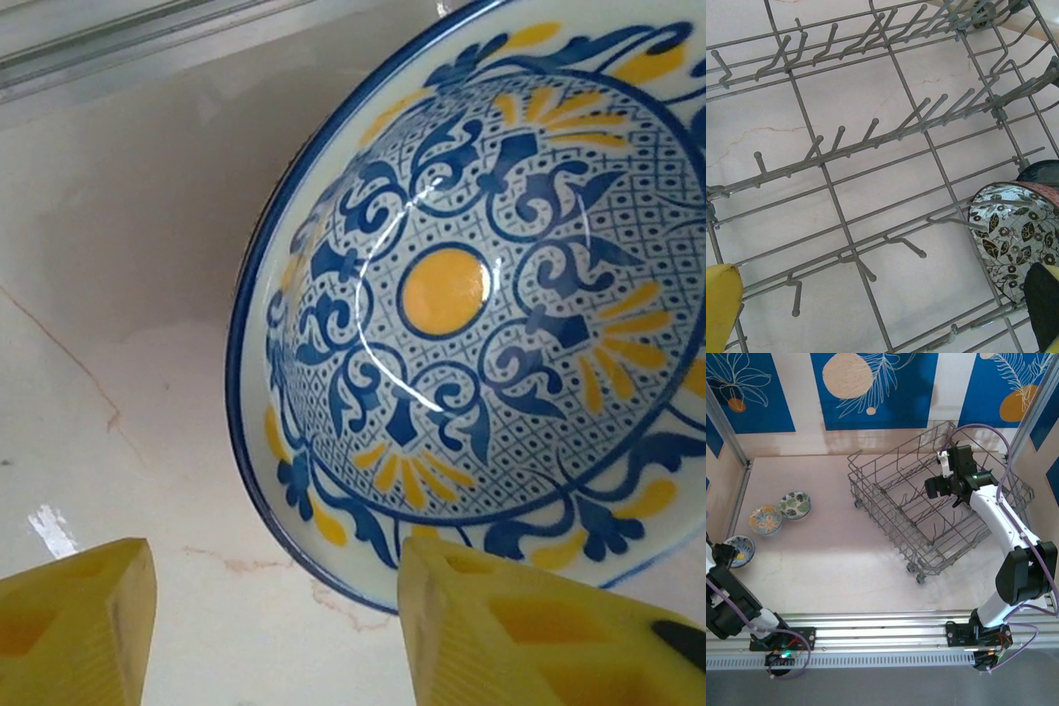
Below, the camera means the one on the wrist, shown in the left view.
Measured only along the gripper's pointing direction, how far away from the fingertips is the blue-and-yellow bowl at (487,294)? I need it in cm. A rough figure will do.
7 centimetres
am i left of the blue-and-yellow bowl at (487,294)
yes
